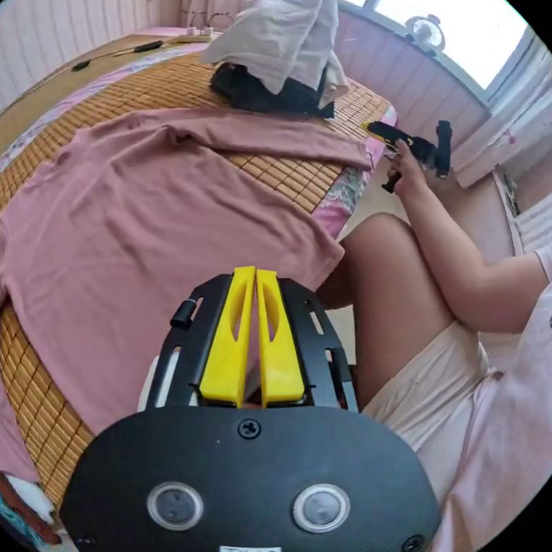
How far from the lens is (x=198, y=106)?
1.386ft

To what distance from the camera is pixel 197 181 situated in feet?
1.127

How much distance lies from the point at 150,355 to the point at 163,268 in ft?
0.433

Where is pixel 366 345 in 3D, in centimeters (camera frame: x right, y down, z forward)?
(14.8, 11.1, 30.8)

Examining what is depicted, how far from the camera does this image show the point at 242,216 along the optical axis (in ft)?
1.127

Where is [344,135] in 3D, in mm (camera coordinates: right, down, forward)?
(208, -405, 503)

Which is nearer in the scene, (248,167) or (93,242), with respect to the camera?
(93,242)

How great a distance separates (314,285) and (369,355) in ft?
0.484

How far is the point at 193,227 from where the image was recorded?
31.7 cm

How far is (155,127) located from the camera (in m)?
0.337

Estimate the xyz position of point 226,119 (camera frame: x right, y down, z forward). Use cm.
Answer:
(-10.9, -36.7, 39.0)

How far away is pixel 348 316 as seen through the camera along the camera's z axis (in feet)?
3.267

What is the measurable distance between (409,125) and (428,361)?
1844mm

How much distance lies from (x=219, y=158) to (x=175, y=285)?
0.265 meters

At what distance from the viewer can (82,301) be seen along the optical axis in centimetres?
23.3

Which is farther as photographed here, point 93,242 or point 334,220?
point 334,220

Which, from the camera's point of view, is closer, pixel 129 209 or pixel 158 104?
pixel 129 209

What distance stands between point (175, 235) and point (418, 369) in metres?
0.426

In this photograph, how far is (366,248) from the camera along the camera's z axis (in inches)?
14.03

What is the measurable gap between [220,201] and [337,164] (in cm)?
31.5

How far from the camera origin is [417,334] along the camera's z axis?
0.260 m
